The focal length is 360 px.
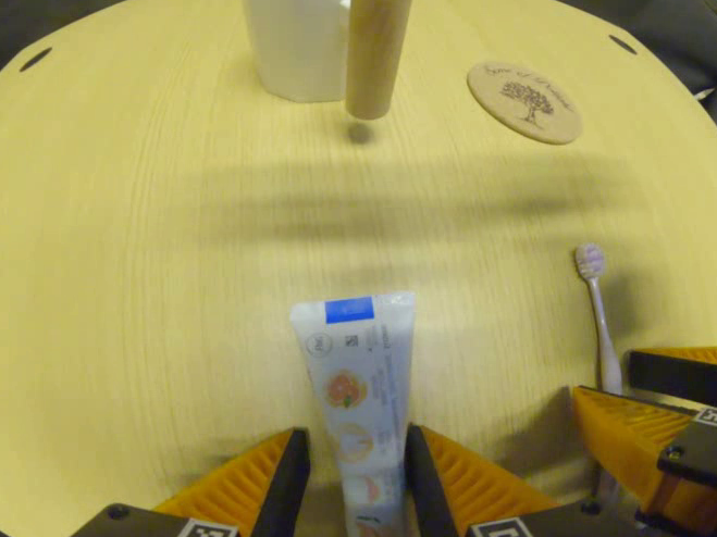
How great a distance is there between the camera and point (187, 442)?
12.4 centimetres

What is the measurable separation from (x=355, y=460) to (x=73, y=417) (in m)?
0.147

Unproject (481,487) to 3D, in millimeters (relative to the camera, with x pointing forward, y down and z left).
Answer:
(84, 77, -39)

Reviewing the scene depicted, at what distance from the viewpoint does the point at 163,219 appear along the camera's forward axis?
15.0 centimetres

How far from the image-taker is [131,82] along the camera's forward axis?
175mm

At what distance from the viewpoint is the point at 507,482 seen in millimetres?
84

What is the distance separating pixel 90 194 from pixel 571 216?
273 millimetres

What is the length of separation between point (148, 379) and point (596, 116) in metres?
0.346

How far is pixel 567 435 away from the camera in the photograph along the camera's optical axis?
139 mm

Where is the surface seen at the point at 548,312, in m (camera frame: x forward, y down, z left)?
(0.155, 0.023, -0.096)

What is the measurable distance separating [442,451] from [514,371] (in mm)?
59

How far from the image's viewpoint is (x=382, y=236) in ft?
0.515

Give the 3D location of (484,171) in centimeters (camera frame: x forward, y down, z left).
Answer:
(17.2, -6.0, -6.7)

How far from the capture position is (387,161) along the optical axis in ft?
0.552

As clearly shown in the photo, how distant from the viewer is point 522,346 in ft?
0.489

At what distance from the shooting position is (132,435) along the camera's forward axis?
12.1 cm

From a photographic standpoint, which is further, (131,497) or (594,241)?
(594,241)

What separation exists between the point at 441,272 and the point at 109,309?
16.0 cm

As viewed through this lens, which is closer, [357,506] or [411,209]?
[357,506]

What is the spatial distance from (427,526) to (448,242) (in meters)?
0.133

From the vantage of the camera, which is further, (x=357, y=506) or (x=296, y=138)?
(x=296, y=138)
